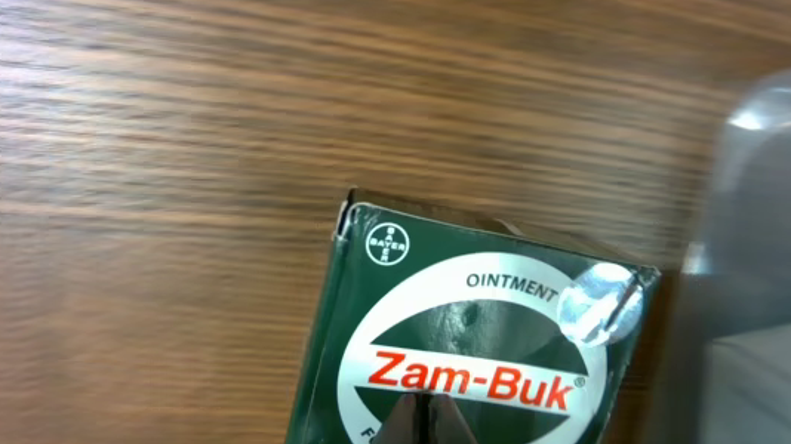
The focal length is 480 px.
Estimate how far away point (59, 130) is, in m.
0.096
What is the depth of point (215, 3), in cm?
9.6
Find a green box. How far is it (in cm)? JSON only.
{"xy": [449, 278], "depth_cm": 9.5}
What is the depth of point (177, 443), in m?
0.113
